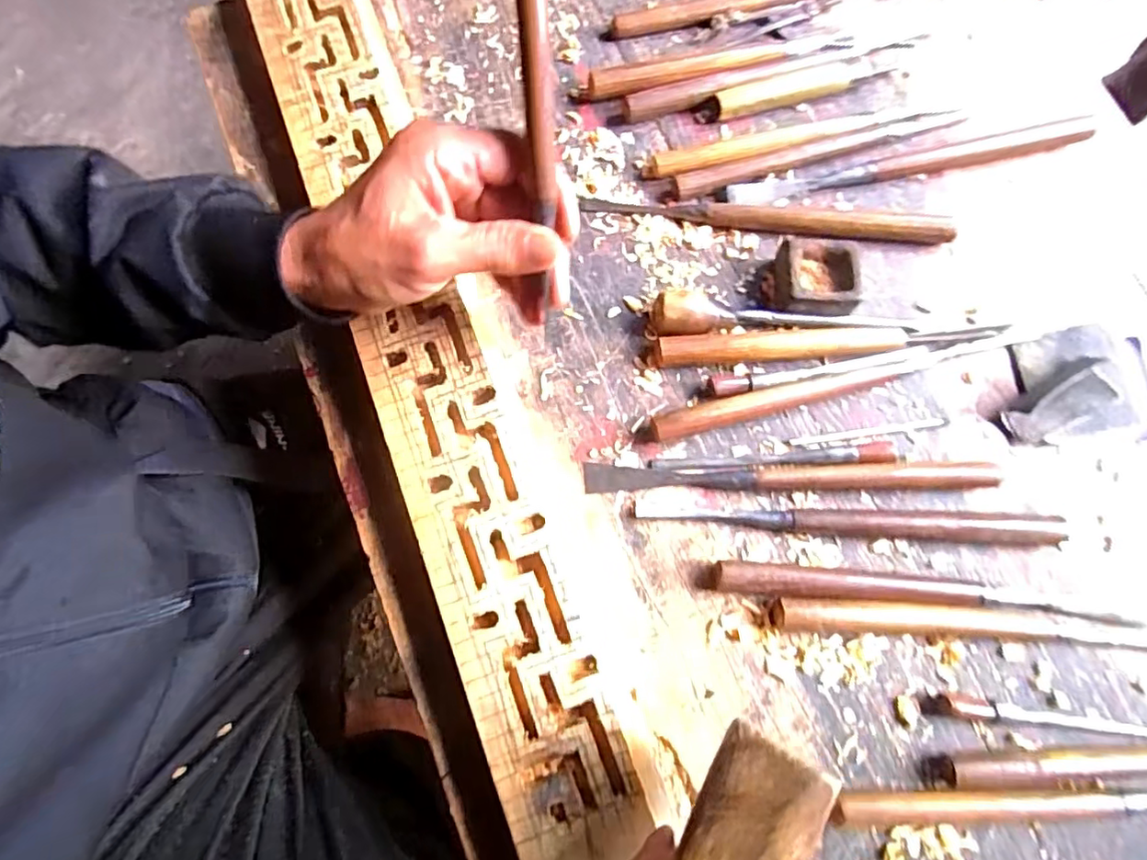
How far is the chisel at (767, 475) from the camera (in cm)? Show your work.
Opposite edges: (584, 480), (1002, 475)
Real size ≈ 25.8 cm
Size in pixels = √((1002 − 584)² + (480 − 475)²) = 418 px
Focal length ≈ 580 px
Distance from the camera = focal length × real size / size in pixels = 580 × 25.8 / 418 = 35.8 cm
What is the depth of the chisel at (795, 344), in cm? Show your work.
Opposite edges: (645, 354), (913, 337)
Real size ≈ 17.3 cm
Size in pixels = √((913 − 645)² + (354 − 337)²) = 269 px
Distance from the camera = focal length × real size / size in pixels = 580 × 17.3 / 269 = 37.3 cm
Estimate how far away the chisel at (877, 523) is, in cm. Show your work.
Opposite edges: (645, 520), (1068, 531)
Real size ≈ 25.6 cm
Size in pixels = √((1068 − 645)² + (531 − 520)²) = 423 px
Distance from the camera = focal length × real size / size in pixels = 580 × 25.6 / 423 = 35.1 cm
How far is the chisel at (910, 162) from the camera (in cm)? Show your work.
Opposite edges: (728, 202), (1096, 126)
Real size ≈ 26.1 cm
Size in pixels = √((1096 − 728)² + (202 − 126)²) = 376 px
Distance from the camera = focal length × real size / size in pixels = 580 × 26.1 / 376 = 40.3 cm
